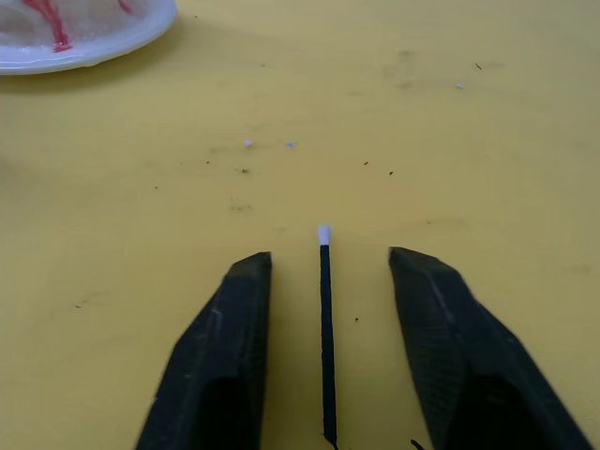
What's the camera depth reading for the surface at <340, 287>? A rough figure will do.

101 millimetres

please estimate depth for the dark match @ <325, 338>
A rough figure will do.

92 millimetres

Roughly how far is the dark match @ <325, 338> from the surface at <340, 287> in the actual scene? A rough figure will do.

15 millimetres

